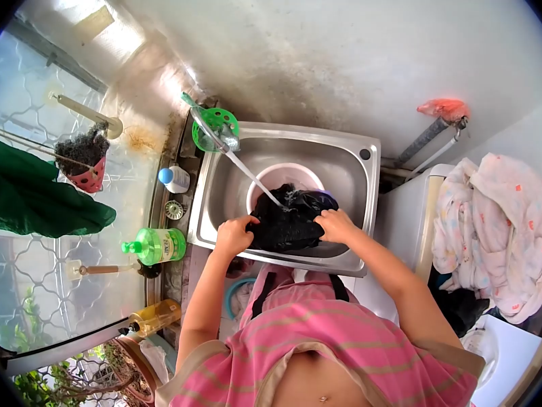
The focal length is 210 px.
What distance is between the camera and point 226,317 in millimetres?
1248

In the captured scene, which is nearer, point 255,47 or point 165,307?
point 255,47

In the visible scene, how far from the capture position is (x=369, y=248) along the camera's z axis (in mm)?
436

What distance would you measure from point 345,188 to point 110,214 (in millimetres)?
768

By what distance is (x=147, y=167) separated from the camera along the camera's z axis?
2.029 feet

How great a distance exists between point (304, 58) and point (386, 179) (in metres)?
0.982

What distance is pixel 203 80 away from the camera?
67.4 cm

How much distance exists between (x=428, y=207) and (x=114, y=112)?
35.97 inches

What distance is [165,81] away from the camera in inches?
20.87

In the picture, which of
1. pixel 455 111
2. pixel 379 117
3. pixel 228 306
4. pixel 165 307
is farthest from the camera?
pixel 228 306

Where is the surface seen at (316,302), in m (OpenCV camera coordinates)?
(0.077, 0.168, 0.322)

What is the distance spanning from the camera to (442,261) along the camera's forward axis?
374 millimetres

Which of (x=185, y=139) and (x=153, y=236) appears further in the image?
(x=185, y=139)

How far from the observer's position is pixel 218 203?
2.534ft

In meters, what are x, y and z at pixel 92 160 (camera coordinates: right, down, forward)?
(-0.383, -0.090, 0.319)

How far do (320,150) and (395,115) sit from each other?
383 millimetres

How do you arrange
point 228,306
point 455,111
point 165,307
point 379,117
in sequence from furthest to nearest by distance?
point 228,306, point 379,117, point 165,307, point 455,111

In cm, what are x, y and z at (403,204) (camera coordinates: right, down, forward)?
(46.8, 0.5, 62.9)

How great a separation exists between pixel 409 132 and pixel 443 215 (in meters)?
0.616

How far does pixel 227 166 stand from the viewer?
0.779 m

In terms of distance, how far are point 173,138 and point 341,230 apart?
0.670m

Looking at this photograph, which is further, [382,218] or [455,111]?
[382,218]

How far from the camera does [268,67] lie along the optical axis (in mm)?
578
